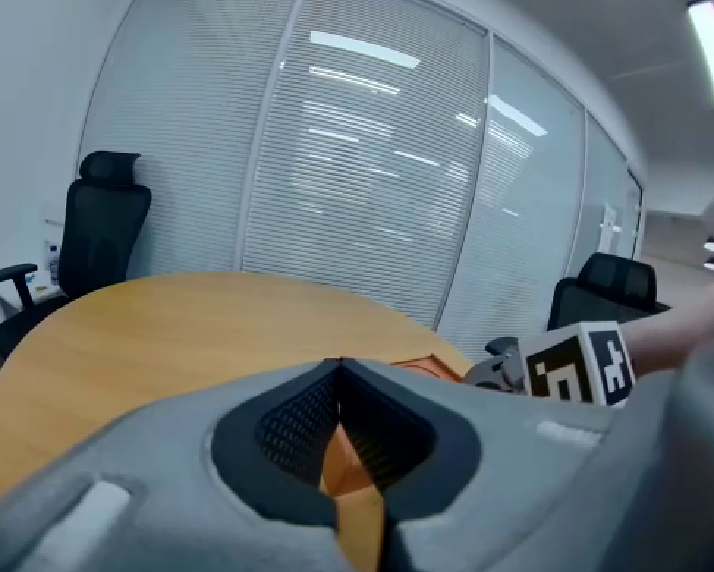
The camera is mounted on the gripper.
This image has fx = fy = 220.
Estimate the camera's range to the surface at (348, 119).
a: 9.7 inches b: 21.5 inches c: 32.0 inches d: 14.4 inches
c
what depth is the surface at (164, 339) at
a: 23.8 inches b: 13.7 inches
b
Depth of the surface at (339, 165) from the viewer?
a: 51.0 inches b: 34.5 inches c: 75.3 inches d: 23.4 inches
b
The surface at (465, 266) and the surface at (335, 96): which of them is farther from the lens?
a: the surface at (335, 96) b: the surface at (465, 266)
b
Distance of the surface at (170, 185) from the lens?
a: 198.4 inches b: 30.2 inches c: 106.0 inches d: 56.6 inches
b
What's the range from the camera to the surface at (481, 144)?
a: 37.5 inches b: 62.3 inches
a
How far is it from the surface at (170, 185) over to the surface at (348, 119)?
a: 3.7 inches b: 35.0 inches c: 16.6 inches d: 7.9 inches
b
